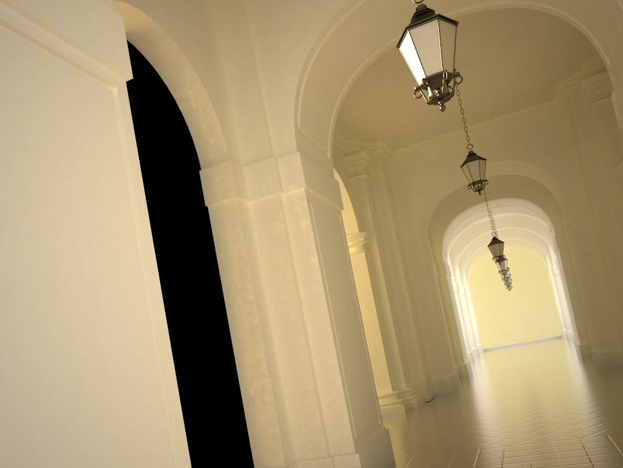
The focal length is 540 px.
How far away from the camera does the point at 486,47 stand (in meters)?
10.6

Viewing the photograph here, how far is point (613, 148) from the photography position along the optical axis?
1156cm

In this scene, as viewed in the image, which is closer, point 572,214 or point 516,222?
point 572,214

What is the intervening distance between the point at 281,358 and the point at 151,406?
335 centimetres

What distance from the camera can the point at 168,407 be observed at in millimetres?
3130

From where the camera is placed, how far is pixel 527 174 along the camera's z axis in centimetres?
1486

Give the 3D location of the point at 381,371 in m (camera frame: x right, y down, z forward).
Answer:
(1.63, 3.17, 12.22)

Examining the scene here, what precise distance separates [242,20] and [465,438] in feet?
20.9

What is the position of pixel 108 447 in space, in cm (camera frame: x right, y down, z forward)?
(-102, 107, 258)

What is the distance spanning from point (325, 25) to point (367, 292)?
707 centimetres

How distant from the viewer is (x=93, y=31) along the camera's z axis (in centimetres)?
346

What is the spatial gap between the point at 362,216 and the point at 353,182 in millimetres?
863

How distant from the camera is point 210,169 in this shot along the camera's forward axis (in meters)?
6.53

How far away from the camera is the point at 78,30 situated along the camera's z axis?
333 cm

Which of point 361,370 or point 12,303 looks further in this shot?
point 361,370

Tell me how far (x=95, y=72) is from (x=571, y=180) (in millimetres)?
12539

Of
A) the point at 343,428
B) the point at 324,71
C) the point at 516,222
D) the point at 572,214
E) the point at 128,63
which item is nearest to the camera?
the point at 128,63

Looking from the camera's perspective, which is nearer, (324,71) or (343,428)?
(343,428)

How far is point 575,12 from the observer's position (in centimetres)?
681

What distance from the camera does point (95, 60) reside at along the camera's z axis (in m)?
3.45

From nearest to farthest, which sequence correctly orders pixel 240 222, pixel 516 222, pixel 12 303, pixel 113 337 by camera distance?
pixel 12 303
pixel 113 337
pixel 240 222
pixel 516 222

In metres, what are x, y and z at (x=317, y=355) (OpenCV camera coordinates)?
(0.07, 1.41, 6.18)

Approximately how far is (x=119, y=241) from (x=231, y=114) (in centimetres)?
402
